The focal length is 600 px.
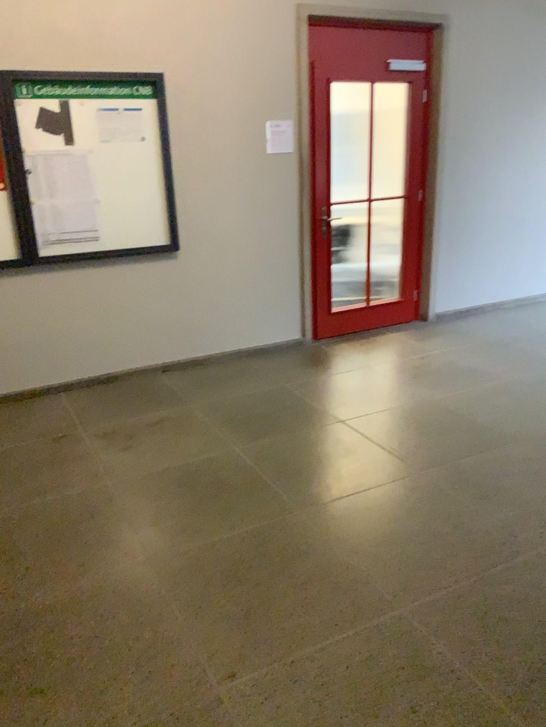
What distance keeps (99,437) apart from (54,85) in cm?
212

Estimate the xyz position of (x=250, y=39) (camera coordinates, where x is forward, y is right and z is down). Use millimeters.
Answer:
(4098, -146, -2145)

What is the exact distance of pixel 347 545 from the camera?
2404mm

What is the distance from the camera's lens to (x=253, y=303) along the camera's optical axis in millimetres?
4648

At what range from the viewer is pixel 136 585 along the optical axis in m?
2.21

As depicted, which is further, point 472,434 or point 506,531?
point 472,434

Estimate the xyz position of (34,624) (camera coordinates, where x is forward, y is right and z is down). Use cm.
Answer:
(204, -80, 91)

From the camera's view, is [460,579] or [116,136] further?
[116,136]

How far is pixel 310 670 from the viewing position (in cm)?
183

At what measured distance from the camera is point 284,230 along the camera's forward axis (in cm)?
461

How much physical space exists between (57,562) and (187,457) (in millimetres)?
938

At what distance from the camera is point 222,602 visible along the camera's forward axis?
2.11 metres

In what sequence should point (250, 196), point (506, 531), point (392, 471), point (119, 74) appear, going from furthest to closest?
1. point (250, 196)
2. point (119, 74)
3. point (392, 471)
4. point (506, 531)

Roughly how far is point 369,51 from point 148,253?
7.53 feet

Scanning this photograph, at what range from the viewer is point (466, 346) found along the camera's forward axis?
188 inches

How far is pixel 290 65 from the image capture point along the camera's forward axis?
428 centimetres

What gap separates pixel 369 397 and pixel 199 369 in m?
1.30

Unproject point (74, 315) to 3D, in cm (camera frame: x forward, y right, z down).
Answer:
(405, -133, -27)

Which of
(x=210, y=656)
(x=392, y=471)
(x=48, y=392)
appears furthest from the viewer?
(x=48, y=392)

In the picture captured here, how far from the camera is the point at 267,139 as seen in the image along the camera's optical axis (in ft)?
14.2

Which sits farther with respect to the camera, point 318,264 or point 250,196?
point 318,264

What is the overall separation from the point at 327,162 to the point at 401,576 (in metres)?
3.37

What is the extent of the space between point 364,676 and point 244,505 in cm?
103
